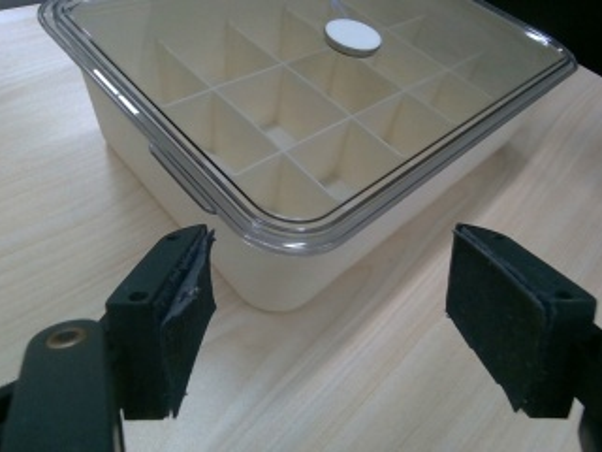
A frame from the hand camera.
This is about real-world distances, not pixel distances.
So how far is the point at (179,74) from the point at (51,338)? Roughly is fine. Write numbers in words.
two hundred twenty-seven millimetres

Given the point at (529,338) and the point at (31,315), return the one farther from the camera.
the point at (31,315)

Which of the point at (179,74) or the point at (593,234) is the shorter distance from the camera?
the point at (179,74)

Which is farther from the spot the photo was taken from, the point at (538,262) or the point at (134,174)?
the point at (134,174)

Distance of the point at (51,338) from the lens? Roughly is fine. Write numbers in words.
sixty-four millimetres

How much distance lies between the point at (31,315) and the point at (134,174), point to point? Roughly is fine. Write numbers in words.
one hundred one millimetres

